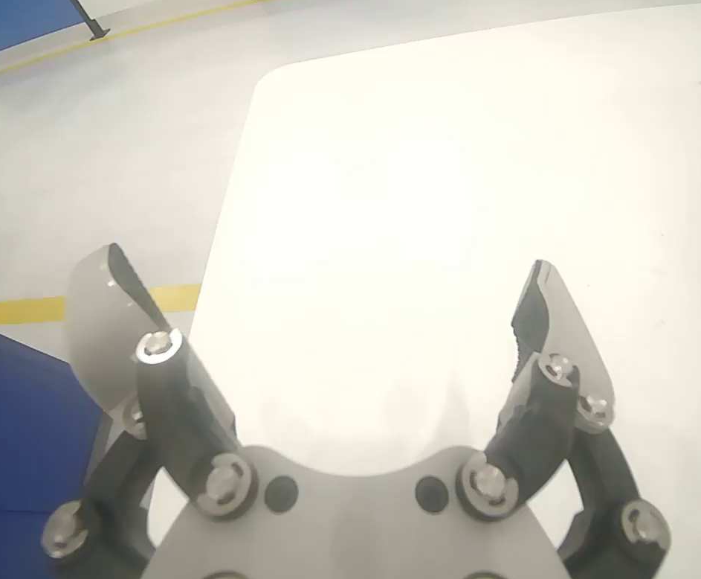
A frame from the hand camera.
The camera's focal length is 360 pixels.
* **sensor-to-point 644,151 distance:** 298 mm
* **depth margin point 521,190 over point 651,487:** 114 mm
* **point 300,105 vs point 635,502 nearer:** point 635,502
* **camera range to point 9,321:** 1389 mm
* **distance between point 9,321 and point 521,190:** 1864 mm
